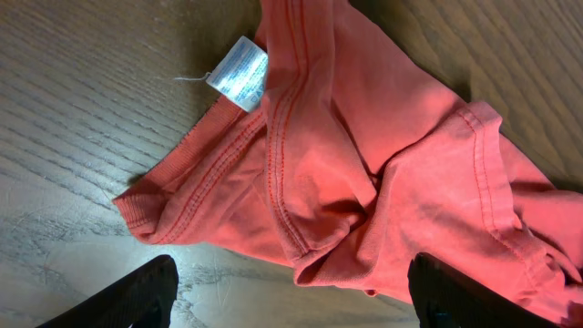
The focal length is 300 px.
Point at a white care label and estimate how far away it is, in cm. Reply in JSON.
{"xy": [238, 76], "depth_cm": 15.8}
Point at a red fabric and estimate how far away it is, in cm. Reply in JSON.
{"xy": [367, 173], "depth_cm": 18.5}
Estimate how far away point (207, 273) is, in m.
0.20
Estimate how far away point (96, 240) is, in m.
0.17
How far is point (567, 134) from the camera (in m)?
0.26
